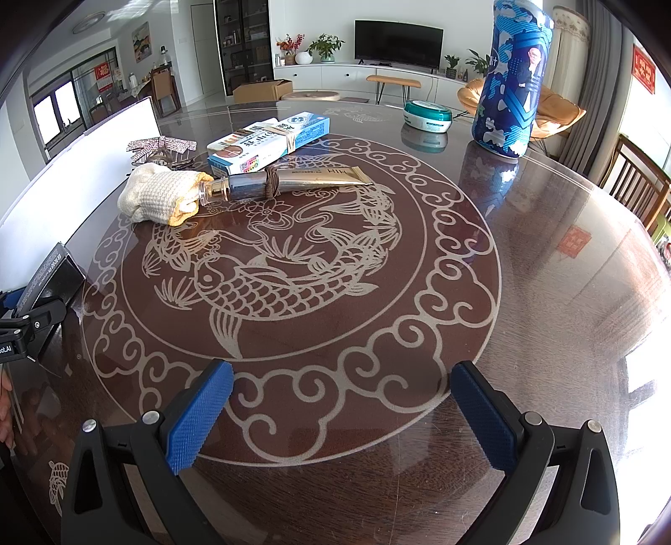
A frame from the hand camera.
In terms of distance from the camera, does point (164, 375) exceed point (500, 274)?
no
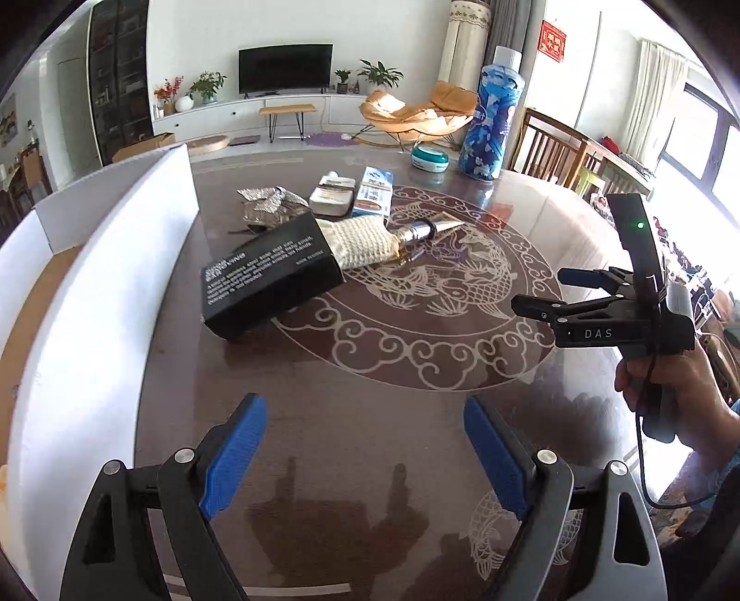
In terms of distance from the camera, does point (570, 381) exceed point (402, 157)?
no
